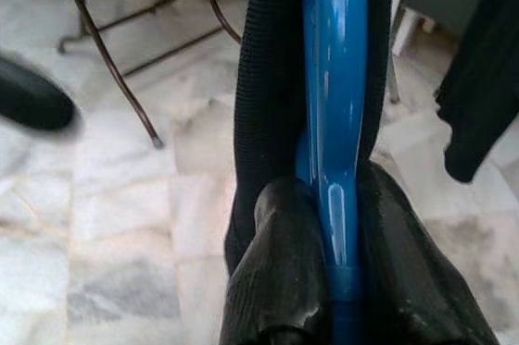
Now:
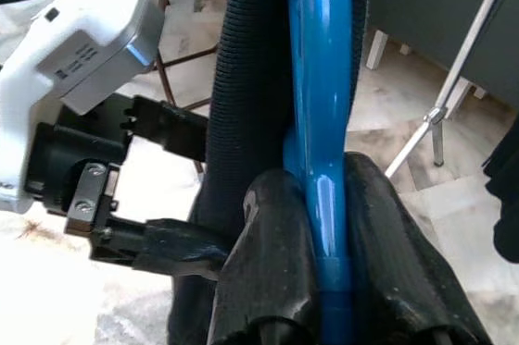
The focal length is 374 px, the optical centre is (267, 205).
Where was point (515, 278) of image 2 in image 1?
[476, 200]
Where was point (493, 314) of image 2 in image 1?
[458, 236]
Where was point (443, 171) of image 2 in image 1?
[399, 107]
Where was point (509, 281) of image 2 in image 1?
[471, 203]
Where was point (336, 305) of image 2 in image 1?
on the gripper
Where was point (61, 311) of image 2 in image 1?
[28, 297]
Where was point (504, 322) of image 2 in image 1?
[469, 241]
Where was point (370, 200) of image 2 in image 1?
on the gripper
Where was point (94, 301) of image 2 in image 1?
[62, 282]
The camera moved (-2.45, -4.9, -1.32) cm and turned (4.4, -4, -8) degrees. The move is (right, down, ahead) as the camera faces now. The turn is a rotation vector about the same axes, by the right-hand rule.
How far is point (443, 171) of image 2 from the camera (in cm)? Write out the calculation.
In image 1: (399, 107)
Lens distortion: small
Corrected for the turn = (399, 107) rotated by (-4.4, 4, 8) degrees = (437, 156)
Disparity in y = 156 − 171 = -15 px
Pixels from centre = 156 − 205 = -49 px
Depth = (focal length × move down − pixels from centre × move ahead) ÷ disparity = (374 × (-4.9) − (-49) × (-1.32)) ÷ (-15) = (-1832.6 − 64.68) ÷ (-15) = -1897.28 ÷ (-15) = 126.5 cm
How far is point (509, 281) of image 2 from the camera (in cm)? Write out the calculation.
In image 1: (471, 203)
Lens distortion: small
Corrected for the turn = (471, 203) rotated by (-4.4, 4, 8) degrees = (504, 264)
Disparity in y = 264 − 281 = -17 px
Pixels from centre = 264 − 205 = 59 px
Depth = (focal length × move down − pixels from centre × move ahead) ÷ disparity = (374 × (-4.9) − 59 × (-1.32)) ÷ (-17) = (-1832.6 − (-77.88)) ÷ (-17) = -1754.72 ÷ (-17) = 103.2 cm
